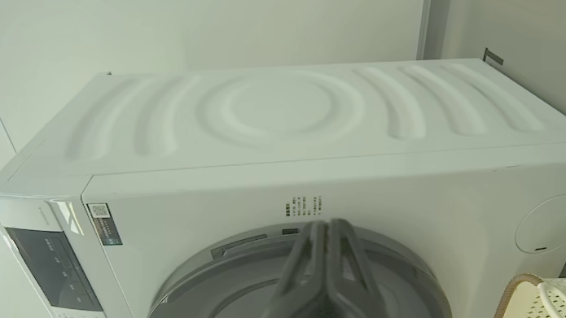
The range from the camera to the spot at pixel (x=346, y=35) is 1026 mm.
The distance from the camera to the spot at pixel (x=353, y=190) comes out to 481 mm.
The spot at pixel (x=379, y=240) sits 492 mm from the camera.
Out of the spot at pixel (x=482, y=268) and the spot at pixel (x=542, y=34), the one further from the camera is the spot at pixel (x=542, y=34).
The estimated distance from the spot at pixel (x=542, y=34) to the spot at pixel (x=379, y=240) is 501 mm.
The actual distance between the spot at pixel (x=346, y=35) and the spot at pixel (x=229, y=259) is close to 727 mm.
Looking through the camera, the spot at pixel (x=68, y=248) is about 514 mm away.
